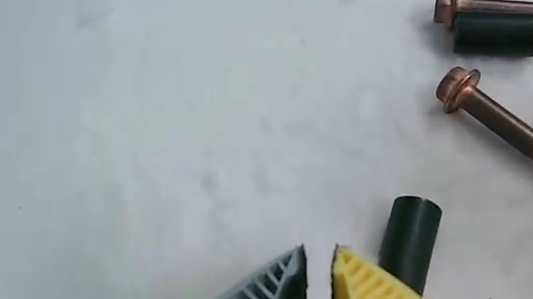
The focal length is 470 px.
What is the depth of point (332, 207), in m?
0.185
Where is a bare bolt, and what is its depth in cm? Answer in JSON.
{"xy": [522, 136], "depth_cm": 17.5}
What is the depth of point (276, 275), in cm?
11.7
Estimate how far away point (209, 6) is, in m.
0.250
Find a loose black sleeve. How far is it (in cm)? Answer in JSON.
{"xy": [410, 240], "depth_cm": 15.9}
